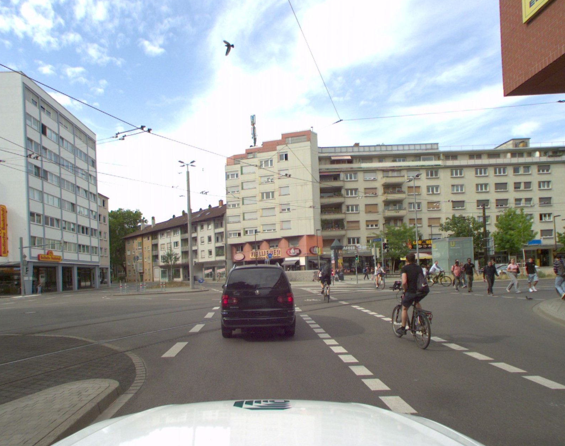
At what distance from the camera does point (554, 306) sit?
37.3ft

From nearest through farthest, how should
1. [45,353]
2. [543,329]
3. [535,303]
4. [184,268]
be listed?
1. [45,353]
2. [543,329]
3. [535,303]
4. [184,268]

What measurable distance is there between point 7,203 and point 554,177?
81.8 metres

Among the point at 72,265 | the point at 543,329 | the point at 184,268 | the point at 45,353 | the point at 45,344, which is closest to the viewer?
the point at 45,353

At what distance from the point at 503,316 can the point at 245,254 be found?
2189 inches

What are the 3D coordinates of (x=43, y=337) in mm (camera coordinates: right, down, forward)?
(-6394, 2992, 8364)

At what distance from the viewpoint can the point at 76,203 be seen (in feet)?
159

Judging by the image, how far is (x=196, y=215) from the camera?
7900 centimetres

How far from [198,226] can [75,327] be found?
63.3m

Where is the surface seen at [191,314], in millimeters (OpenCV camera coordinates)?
(-3538, 3460, 12641)

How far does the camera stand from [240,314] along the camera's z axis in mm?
7004

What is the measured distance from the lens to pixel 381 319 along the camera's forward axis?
10.0 m

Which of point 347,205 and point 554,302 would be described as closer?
point 554,302

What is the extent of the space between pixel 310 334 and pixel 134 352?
3.99 m

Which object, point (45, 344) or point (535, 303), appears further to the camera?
point (535, 303)

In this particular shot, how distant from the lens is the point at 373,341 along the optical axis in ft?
23.6

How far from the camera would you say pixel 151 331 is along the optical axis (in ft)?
29.7

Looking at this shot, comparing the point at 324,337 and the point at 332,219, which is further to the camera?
the point at 332,219

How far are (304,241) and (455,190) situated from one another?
2843 cm

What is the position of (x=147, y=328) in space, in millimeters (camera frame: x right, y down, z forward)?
(-4011, 3065, 9544)

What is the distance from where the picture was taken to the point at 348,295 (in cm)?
1879

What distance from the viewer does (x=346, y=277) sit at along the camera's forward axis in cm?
5295

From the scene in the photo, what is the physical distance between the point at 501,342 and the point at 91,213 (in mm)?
57787
